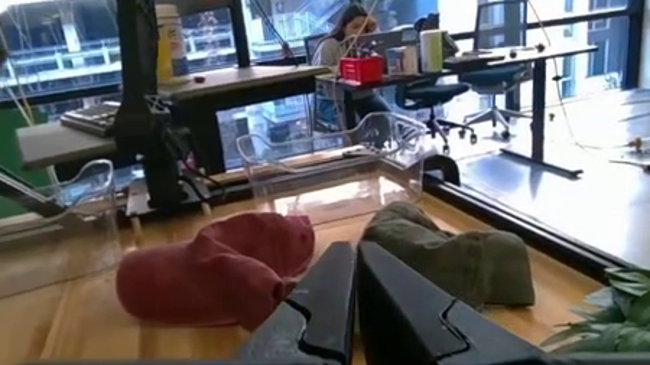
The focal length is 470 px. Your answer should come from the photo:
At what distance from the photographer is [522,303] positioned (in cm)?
41.4

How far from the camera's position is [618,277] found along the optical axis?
214mm

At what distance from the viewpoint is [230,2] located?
1.270 meters

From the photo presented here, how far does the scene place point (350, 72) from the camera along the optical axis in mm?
2530

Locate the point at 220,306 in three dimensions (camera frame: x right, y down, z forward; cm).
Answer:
(-9.9, 11.7, 44.1)

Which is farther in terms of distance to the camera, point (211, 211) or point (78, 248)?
point (211, 211)

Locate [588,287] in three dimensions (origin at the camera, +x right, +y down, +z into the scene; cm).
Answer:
(24.1, 9.7, 43.1)

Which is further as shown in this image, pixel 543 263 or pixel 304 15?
pixel 304 15

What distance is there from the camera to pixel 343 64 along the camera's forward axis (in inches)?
101.55

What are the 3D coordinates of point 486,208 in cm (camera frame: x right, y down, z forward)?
(20.2, 3.3, 59.3)

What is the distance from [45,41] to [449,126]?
10.651 feet

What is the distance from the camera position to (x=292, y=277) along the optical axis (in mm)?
485

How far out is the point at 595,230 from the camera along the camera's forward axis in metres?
2.341

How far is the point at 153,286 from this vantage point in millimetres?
447

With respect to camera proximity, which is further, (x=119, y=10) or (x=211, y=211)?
(x=211, y=211)

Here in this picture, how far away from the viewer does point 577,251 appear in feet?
1.521

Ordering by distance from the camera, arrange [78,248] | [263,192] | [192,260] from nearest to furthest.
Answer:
[192,260], [78,248], [263,192]

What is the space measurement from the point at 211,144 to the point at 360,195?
0.602m

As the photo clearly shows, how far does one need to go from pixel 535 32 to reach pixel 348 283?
4.966 meters

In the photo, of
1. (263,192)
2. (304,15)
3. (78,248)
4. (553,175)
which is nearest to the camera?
(78,248)

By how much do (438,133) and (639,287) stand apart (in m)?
4.042

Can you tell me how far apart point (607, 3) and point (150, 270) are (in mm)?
5379

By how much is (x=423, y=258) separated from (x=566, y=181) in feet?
9.699
